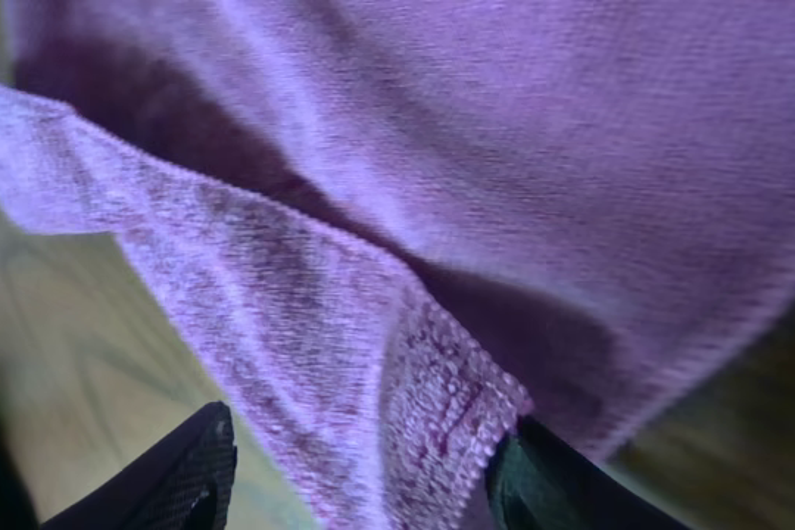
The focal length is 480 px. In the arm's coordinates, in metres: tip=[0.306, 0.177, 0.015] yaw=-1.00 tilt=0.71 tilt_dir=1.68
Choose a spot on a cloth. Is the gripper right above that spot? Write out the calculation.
Cloth: at (329, 324)
Going straight down, the gripper lands at: (395, 411)
Offset right in the picture ≈ -0.024 m
Offset up in the picture ≈ 0.015 m
Picture right, in the arm's axes = (cos(yaw), sin(yaw)) = (cos(-1.00), sin(-1.00)) = (0.540, -0.841)
Picture up, in the arm's axes = (-sin(yaw), cos(yaw)) = (0.841, 0.540)
Move = offset right · picture right + offset up · picture up = -0.024 · (0.540, -0.841) + 0.015 · (0.841, 0.540) = (0.000, 0.028) m
Goal = tip + move = (0.306, 0.177) + (0.000, 0.028) = (0.306, 0.205) m
Distance to move = √(0.000² + 0.028²) = 0.028 m
Lined up (within 0.02 m)? 0.028 ≥ 0.02, so no
